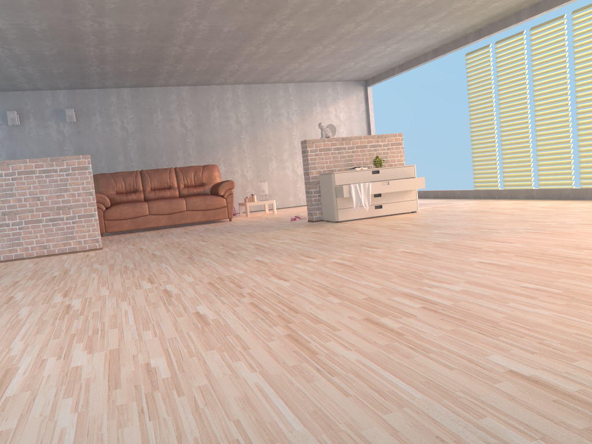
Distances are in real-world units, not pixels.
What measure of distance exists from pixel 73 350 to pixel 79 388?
46cm

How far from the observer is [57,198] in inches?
218

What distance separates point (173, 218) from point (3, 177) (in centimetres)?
278

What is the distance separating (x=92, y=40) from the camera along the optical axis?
6206 mm

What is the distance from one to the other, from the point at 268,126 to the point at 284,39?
323 cm

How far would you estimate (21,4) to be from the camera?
488cm

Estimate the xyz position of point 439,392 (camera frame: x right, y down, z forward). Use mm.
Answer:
(372, 442, 1327)

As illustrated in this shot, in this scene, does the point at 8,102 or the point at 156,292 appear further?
the point at 8,102

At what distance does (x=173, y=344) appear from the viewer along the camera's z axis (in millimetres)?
1963

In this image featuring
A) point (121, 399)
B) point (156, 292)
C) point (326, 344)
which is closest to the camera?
point (121, 399)

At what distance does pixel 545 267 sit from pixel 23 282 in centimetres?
356

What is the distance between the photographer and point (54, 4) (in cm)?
496

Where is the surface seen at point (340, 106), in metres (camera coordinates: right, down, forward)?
(0.93, -2.38, 10.60)

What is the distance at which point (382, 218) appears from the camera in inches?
246

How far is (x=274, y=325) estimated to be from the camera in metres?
2.09

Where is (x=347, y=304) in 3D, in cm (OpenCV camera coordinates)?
(23, 37, 230)

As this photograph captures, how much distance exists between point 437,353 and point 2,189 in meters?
5.20

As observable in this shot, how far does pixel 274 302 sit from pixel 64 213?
3.96 meters

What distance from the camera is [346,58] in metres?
8.50

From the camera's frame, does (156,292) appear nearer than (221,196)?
Yes

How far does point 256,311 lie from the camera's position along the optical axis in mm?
2333

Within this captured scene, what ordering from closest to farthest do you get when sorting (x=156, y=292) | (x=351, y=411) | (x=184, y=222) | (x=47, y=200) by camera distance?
(x=351, y=411) → (x=156, y=292) → (x=47, y=200) → (x=184, y=222)

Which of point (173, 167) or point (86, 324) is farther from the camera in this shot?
point (173, 167)
